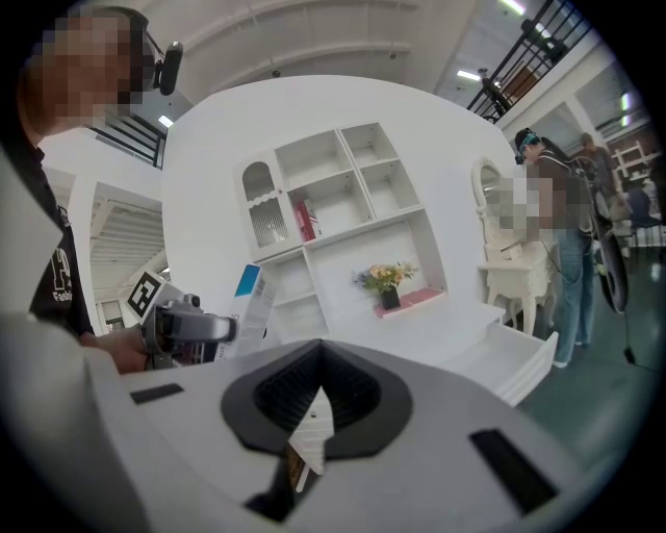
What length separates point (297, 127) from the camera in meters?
1.059

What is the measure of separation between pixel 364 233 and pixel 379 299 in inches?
17.95

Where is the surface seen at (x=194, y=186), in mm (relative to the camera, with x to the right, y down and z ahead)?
(-1271, -753, 1138)

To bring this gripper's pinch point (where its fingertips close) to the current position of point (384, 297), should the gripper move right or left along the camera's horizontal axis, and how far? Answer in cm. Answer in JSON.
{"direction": "right", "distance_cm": 32.9}

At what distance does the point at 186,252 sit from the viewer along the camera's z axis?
1144 mm

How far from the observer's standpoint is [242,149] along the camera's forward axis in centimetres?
109.5

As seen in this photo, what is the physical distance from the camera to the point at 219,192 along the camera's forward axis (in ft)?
3.644

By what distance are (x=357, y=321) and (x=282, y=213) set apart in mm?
750

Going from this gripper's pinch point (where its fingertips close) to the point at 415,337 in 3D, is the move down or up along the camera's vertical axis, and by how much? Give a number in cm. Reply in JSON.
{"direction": "down", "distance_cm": 26.0}

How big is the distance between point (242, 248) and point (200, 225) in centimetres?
52.3

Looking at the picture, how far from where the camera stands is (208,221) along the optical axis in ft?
3.672

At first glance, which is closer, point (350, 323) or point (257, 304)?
point (257, 304)

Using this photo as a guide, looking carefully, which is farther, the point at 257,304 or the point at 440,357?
the point at 440,357

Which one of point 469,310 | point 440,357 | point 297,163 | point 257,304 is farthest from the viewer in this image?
point 297,163

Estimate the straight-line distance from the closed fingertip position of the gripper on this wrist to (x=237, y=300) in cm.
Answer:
10.5

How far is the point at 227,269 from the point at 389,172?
136.0cm

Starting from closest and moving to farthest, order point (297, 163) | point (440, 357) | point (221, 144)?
point (440, 357) < point (297, 163) < point (221, 144)

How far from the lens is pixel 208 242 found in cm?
111.9

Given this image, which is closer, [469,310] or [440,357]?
[440,357]

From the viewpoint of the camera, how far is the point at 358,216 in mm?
1027

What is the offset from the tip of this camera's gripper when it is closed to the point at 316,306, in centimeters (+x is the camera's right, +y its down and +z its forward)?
(-6.7, 22.5, 94.6)

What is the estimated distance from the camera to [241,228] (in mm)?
1092

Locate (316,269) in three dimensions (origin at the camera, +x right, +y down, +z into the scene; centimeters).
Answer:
(-7.1, 2.2, 103.1)

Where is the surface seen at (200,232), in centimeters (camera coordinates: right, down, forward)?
(-109.7, -28.6, 112.8)

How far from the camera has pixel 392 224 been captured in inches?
40.15

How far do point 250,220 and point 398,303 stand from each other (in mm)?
965

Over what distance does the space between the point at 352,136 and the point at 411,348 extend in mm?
1249
